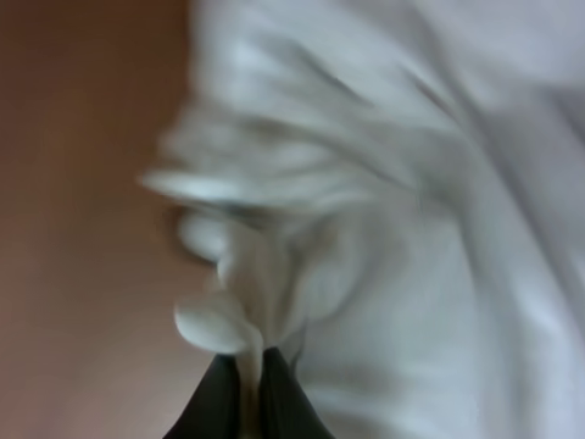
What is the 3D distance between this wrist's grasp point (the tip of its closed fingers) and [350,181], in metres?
0.123

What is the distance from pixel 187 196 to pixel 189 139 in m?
0.032

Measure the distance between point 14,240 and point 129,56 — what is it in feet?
0.588

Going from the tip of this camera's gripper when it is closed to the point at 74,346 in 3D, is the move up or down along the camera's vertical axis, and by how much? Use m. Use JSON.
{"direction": "down", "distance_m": 0.054}

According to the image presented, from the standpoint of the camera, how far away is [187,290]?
0.216 meters

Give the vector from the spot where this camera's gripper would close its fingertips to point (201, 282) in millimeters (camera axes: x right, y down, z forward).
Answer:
(-41, 0, 117)

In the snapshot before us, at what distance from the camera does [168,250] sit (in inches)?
8.71

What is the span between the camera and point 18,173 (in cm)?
28.9

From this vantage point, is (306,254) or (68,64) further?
(68,64)

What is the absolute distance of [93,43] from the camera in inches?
9.76

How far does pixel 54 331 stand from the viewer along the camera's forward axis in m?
0.271

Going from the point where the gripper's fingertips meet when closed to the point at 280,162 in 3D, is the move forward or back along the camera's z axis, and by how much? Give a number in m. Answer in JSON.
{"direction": "forward", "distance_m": 0.111}

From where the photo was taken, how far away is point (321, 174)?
0.661 feet

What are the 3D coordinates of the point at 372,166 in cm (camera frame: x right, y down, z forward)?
(3.8, -2.6, 19.5)

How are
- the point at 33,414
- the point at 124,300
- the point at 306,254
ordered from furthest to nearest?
the point at 33,414, the point at 124,300, the point at 306,254

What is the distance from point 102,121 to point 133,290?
0.363 ft

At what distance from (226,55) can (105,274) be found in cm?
15.5

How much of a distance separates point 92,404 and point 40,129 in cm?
19.9

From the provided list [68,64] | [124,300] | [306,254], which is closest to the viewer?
[306,254]

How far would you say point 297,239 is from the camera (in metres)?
0.207

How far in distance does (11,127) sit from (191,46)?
0.617 feet

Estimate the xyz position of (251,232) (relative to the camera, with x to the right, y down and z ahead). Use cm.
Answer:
(-2.2, 0.7, 21.1)

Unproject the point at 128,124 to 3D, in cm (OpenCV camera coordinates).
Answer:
(-10.1, -5.8, 23.5)

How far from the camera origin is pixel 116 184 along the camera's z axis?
24.0 centimetres

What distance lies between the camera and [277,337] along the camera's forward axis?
20.4 cm

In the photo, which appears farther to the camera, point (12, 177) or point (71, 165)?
point (12, 177)

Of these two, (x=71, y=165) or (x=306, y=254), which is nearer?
(x=306, y=254)
